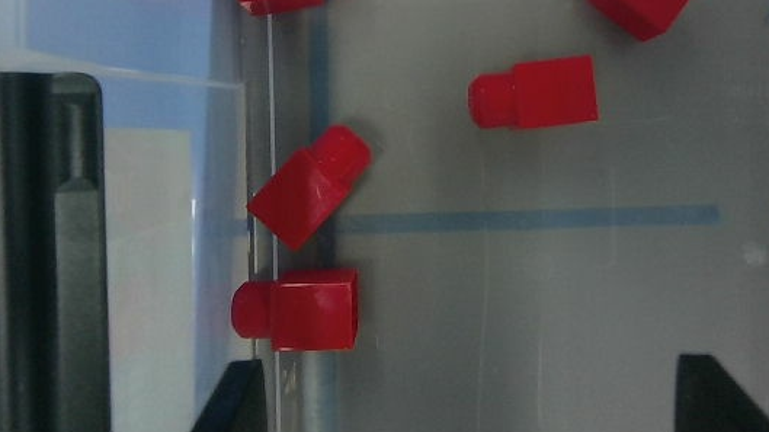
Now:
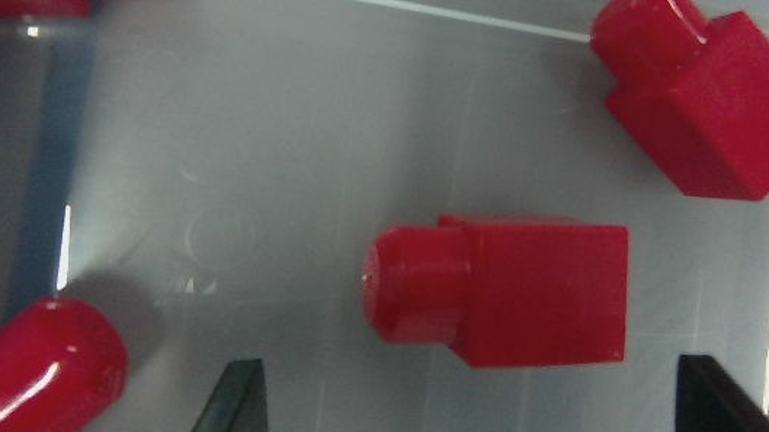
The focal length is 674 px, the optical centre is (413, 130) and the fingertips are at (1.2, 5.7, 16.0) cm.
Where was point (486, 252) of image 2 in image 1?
[519, 77]
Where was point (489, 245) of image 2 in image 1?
[520, 73]
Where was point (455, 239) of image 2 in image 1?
[506, 76]
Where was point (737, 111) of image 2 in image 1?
out of view
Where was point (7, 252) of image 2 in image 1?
[308, 112]
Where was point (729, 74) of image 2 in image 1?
out of view
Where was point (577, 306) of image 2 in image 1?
[569, 96]
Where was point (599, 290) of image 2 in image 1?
[579, 87]
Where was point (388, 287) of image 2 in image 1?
[478, 102]
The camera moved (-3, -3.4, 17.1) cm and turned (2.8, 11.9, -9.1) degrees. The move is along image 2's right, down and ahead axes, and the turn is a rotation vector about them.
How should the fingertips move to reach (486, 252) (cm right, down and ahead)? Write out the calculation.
Match in image 1: (519, 77)
Lens distortion: small
Without the rotation = (519, 77) rotated by (-2.8, -11.9, 9.1) degrees = (383, 117)
Disparity in y = 117 - 252 = -135 px
Pixels from centre = 117 - 130 = -13 px
Depth = (focal length * move down - pixels from centre * move ahead) / disparity = (674 * (-3.4) - (-13) * 17.1) / (-135) = (-2291.6 - (-222.3)) / (-135) = -2069.3 / (-135) = 15.3 cm
Right of the camera = (x - centre x) * depth / focal length = (486 - 413) * 15.3 / 674 = 1.7 cm
Down from the camera = (y - centre y) * depth / focal length = (252 - 130) * 15.3 / 674 = 2.8 cm
From the fingertips = (right, down, depth) - fingertips = (1.7, 2.8, 15.3) - (1.2, 5.7, 16.0) = (0.5, -2.9, -0.7) cm
Between the fingers? no
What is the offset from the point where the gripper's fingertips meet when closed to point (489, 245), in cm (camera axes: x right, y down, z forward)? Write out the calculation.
Match in image 1: (520, 73)
Lens distortion: small
Without the rotation = (520, 73) rotated by (-2.8, -11.9, 9.1) degrees = (385, 113)
Disparity in y = 113 - 245 = -132 px
Pixels from centre = 113 - 130 = -17 px
Depth = (focal length * move down - pixels from centre * move ahead) / disparity = (674 * (-3.4) - (-17) * 17.1) / (-132) = (-2291.6 - (-290.7)) / (-132) = -2000.9 / (-132) = 15.2 cm
Right of the camera = (x - centre x) * depth / focal length = (489 - 413) * 15.2 / 674 = 1.7 cm
Down from the camera = (y - centre y) * depth / focal length = (245 - 130) * 15.2 / 674 = 2.6 cm
From the fingertips = (right, down, depth) - fingertips = (1.7, 2.6, 15.2) - (1.2, 5.7, 16.0) = (0.5, -3.1, -0.8) cm
Between the fingers? no
